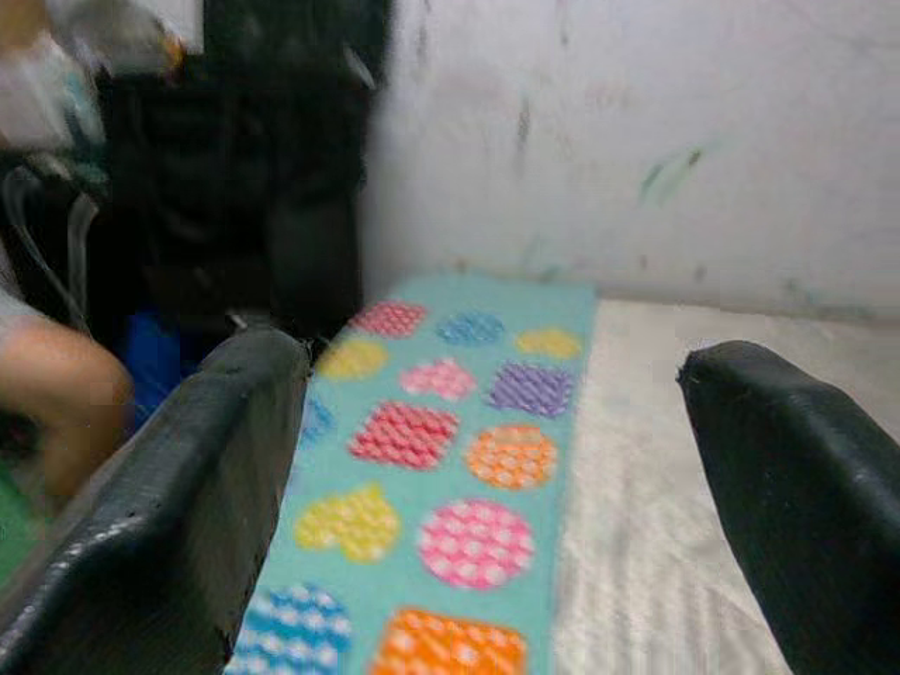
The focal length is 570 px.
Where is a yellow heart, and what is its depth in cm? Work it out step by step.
Pixel: (357, 521)
Endpoints: (300, 545), (397, 515)
Span in the image = √((397 − 300)² + (545 − 515)²) = 102 px
Real span ≈ 11.5 cm
Depth = focal length × real span ÷ span in the image = 570 × 11.5 ÷ 102 = 64.3 cm
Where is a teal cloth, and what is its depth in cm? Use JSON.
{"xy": [373, 589], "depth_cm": 58.8}
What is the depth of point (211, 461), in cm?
6.2
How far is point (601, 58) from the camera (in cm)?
109.2
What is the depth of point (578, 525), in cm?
66.7
